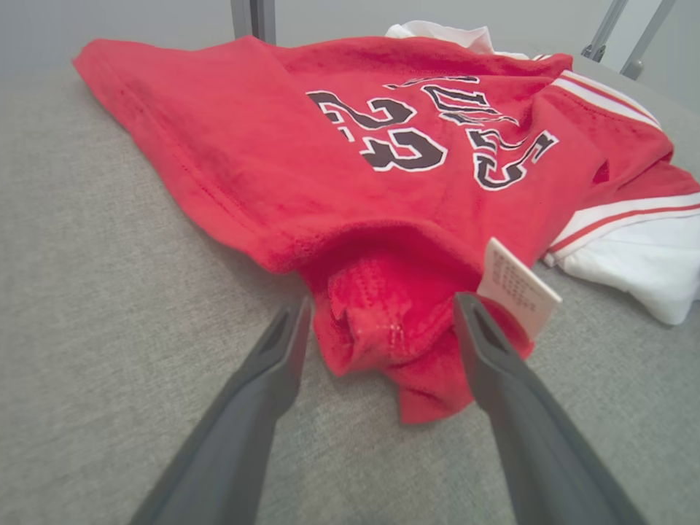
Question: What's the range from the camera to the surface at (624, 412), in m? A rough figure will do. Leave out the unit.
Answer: 0.13

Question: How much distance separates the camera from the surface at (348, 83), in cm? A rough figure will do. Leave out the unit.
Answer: 26

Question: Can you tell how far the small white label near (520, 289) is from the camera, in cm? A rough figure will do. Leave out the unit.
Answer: 10

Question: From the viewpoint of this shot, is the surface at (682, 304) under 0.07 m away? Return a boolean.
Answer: False

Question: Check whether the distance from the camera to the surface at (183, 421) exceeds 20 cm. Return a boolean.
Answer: False

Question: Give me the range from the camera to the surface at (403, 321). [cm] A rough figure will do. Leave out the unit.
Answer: 11

